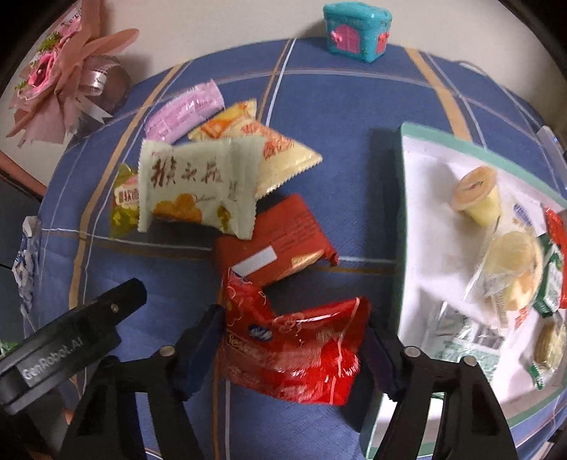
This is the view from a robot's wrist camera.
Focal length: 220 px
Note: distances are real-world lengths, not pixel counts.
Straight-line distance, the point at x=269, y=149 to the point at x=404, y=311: 138 millimetres.
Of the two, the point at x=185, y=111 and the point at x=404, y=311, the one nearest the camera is the point at x=404, y=311.
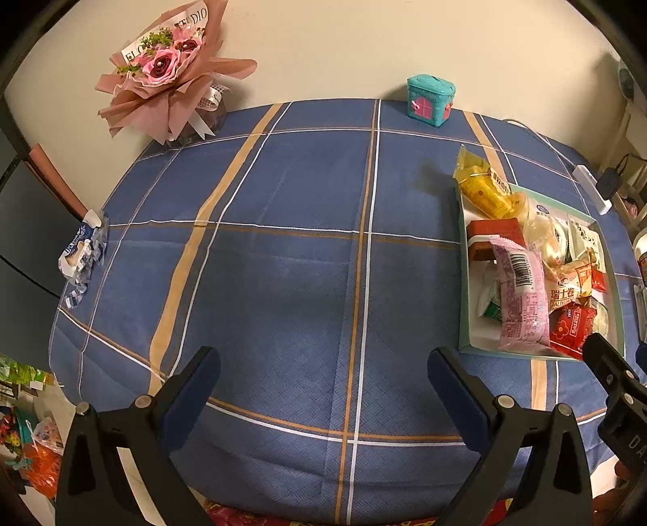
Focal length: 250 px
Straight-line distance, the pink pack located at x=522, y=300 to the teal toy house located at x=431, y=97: 376 millimetres.
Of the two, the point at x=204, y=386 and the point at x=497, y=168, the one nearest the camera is the point at x=204, y=386.
